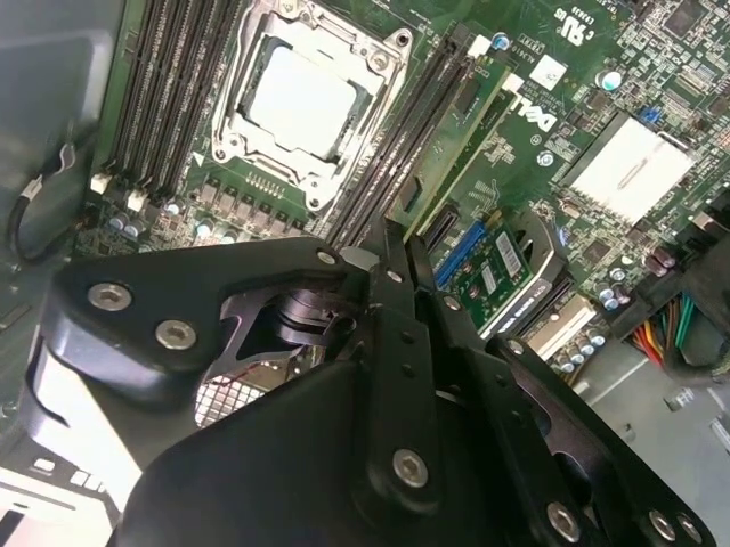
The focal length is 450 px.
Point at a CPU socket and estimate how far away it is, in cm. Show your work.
Position in the image: (313, 86)
Edge pixels: (226, 79), (379, 126)
Apparent size = √((379 − 226)² + (126 − 79)²) = 160 px
True size ≈ 7.8 cm
Distance from the camera = focal length × true size / apparent size = 450 × 7.8 / 160 = 21.9 cm
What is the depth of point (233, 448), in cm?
6.4
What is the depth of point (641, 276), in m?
0.264
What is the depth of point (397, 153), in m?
0.233
